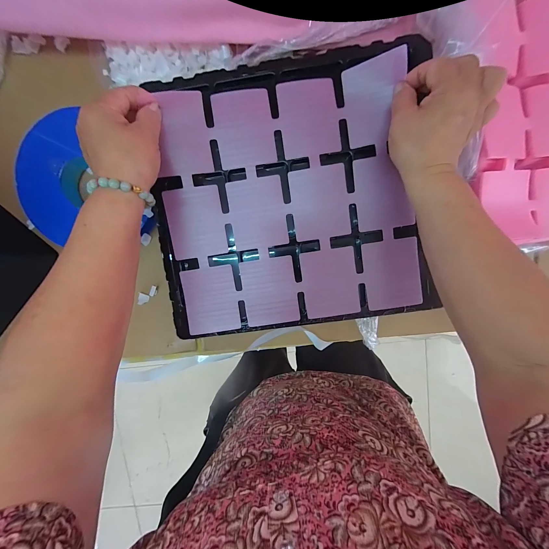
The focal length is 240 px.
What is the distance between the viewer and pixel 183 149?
0.31m

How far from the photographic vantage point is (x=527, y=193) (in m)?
0.32

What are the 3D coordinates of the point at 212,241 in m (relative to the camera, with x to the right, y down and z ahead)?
(-0.082, -0.045, 0.327)

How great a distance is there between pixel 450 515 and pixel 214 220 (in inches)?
13.66

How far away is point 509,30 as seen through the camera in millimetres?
307

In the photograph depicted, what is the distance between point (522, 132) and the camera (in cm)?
31.8

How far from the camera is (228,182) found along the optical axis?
0.32m

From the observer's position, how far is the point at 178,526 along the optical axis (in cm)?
18.9

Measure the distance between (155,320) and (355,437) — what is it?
14.47 inches

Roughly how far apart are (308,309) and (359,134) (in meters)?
0.23

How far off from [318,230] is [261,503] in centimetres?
27.9

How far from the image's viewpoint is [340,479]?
7.58 inches

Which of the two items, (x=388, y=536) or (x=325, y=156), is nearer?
(x=388, y=536)

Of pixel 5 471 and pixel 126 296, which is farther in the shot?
pixel 126 296

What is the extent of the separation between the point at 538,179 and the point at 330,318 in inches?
12.93

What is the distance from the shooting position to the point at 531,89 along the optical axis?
31.5 centimetres

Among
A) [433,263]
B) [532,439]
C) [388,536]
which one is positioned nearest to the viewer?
[388,536]

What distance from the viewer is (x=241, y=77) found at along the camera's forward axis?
0.31m

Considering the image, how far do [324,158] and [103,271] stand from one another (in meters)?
0.28

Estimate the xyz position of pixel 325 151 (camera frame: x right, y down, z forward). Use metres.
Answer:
(0.065, -0.157, 0.311)

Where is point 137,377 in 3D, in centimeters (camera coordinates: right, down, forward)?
(-68.1, 51.4, 122.0)

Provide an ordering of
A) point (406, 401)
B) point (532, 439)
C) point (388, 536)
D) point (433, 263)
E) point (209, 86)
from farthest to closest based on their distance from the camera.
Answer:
point (406, 401), point (209, 86), point (433, 263), point (532, 439), point (388, 536)

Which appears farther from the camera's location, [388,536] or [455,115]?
[455,115]
